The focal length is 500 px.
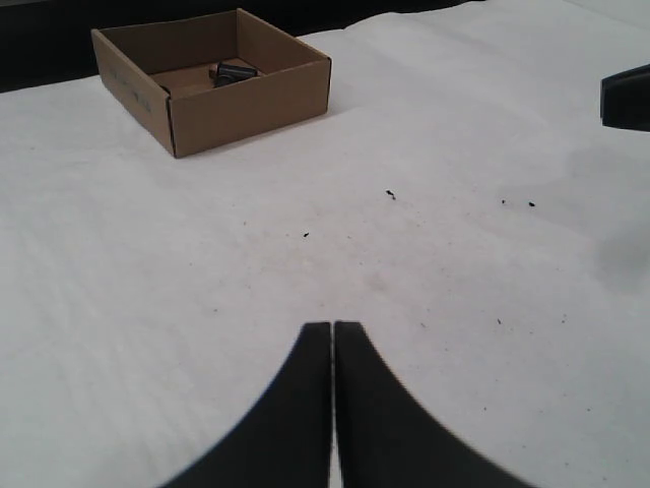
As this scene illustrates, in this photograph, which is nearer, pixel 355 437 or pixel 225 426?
pixel 355 437

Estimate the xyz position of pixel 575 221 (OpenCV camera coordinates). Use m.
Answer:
(0.175, -0.001, 0.355)

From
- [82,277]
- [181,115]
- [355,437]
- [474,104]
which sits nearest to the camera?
[355,437]

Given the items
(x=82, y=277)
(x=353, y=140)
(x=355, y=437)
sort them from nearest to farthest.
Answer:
1. (x=355, y=437)
2. (x=82, y=277)
3. (x=353, y=140)

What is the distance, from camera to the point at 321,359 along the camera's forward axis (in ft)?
0.32

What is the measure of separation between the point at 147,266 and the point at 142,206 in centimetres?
5.8

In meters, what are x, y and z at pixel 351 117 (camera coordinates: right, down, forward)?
(0.024, -0.095, 0.453)

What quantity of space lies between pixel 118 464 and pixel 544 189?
1.086 feet

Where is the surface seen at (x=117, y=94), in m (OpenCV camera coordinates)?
(-0.180, -0.111, 0.437)

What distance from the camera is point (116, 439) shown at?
0.696ft

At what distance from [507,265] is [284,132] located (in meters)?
0.21

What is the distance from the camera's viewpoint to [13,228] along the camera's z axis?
0.31m

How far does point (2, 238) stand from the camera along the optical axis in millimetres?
300

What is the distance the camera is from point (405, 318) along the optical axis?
0.28m

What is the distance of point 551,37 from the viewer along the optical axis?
0.66m

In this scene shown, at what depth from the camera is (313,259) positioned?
30.6cm

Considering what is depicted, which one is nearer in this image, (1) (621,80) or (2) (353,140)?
(1) (621,80)

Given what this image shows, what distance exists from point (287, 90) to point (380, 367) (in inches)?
13.73

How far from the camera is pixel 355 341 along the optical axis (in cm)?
10.3

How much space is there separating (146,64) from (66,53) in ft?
0.32

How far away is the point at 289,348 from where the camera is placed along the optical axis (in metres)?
0.25

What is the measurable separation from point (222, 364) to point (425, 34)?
52.6 cm

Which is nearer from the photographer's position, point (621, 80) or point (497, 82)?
point (621, 80)
